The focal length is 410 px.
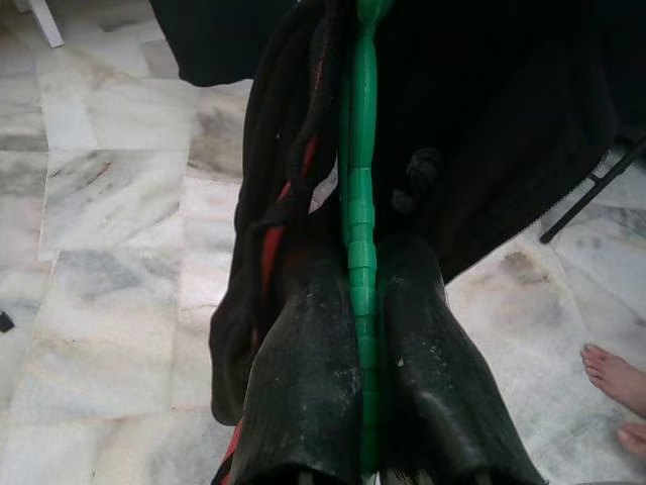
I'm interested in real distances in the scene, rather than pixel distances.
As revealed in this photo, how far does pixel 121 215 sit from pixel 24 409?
428mm

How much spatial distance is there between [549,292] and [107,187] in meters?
1.092

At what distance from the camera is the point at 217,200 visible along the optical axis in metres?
0.988

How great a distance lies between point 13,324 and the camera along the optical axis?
0.771 metres

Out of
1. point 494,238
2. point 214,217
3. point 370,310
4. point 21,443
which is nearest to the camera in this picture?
point 370,310

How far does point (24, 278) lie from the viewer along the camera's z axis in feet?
2.712

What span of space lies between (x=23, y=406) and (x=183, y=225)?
0.449 meters

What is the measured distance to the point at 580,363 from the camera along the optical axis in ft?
2.876

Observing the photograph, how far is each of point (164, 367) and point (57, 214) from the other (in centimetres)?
45.7

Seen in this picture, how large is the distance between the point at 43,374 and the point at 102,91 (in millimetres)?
817

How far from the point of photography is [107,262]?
2.848 ft

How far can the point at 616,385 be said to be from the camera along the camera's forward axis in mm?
837

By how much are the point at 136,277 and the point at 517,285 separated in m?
0.865

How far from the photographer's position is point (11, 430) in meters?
0.681

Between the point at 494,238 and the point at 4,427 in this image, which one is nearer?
the point at 494,238

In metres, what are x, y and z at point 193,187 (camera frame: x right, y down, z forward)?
(-0.332, -0.145, 1.003)

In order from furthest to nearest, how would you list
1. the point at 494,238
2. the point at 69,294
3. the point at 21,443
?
the point at 69,294 → the point at 21,443 → the point at 494,238

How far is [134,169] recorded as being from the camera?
1.015 m

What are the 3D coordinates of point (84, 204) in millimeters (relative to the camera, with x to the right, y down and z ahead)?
(-569, -97, 940)

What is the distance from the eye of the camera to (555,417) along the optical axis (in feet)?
2.647

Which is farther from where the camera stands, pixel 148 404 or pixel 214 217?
pixel 214 217

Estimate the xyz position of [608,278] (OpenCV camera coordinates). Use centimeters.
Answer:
(70.0, 8.0, 101.0)

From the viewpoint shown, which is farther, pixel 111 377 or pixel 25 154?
pixel 25 154
